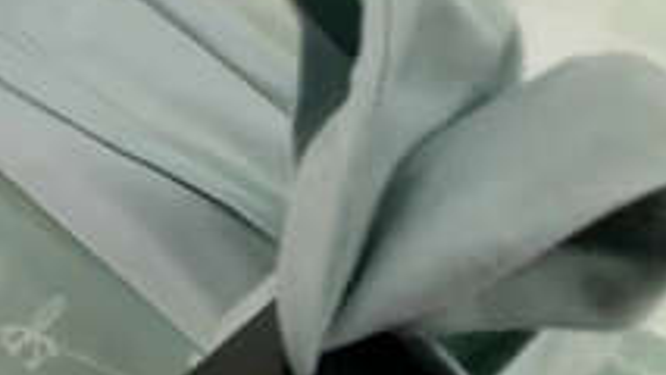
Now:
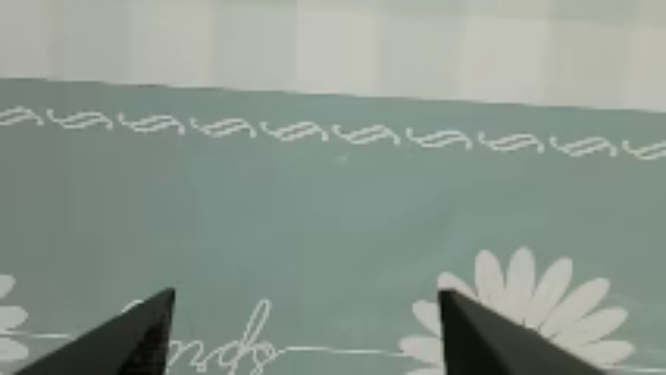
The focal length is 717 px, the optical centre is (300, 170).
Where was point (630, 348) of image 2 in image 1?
out of view
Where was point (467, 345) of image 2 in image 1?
on the gripper
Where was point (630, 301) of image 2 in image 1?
out of view
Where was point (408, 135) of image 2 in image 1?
out of view
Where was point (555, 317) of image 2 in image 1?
out of view
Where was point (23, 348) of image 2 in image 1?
out of view
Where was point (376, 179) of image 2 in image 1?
out of view
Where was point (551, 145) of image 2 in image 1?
out of view
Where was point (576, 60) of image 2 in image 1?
out of view
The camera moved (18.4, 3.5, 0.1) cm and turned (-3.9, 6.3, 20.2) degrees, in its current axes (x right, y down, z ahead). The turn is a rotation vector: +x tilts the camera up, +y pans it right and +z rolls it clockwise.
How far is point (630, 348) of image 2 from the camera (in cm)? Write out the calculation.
Same point in image 1: out of view, so can't triangulate
Depth by eye ≈ 38.1 cm
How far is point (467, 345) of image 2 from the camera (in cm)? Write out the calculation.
Same point in image 1: it moves with the camera, so can't triangulate
Depth by eye ≈ 17.3 cm
